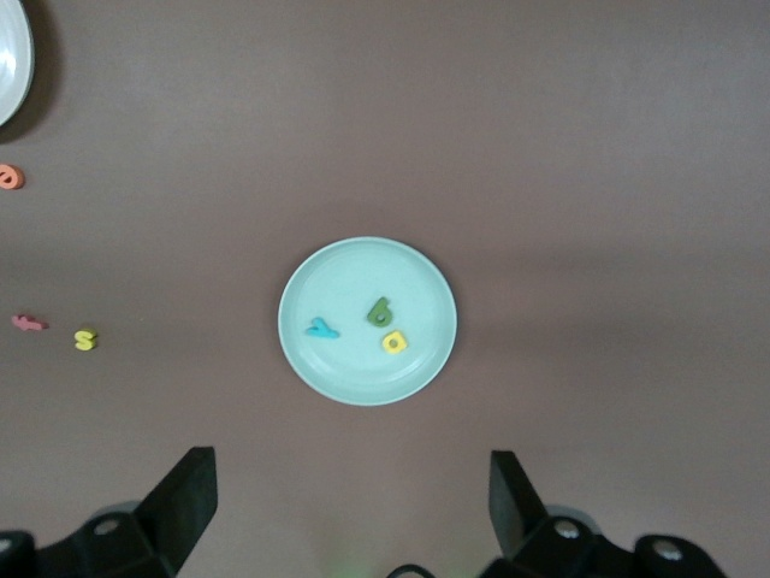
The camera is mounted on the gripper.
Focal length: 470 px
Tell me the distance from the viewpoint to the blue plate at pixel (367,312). 21.1 inches
